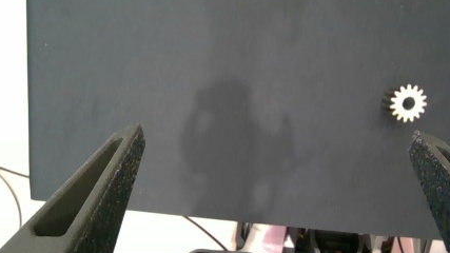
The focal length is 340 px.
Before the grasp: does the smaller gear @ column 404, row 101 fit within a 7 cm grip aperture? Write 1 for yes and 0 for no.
1
